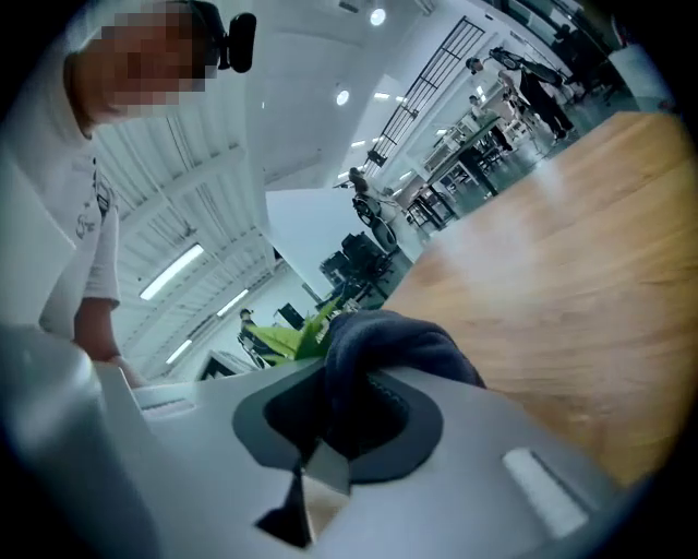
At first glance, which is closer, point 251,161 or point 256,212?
point 251,161

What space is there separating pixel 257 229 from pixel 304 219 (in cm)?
109.7

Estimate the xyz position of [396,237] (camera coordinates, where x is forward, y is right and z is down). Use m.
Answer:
(1.857, 0.590, -0.459)

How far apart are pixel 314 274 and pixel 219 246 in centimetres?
202.1

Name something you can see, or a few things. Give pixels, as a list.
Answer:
- cloth (397, 343)

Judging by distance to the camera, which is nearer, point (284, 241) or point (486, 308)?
point (486, 308)

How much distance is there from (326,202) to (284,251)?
202.7 centimetres

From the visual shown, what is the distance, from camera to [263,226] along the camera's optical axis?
3069 mm

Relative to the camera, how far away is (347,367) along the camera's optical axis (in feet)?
0.30

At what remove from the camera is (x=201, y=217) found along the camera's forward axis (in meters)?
1.92

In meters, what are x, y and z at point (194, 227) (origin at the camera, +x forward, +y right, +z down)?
(1.937, -2.298, -0.746)

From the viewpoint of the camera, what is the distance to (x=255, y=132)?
4.344 ft

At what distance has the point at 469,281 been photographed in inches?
12.24

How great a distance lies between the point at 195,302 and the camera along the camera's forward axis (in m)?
3.42

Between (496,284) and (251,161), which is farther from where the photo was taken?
(251,161)

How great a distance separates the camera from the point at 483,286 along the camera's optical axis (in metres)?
0.26

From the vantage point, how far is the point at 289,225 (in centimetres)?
348.5

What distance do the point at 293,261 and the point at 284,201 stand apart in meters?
1.71
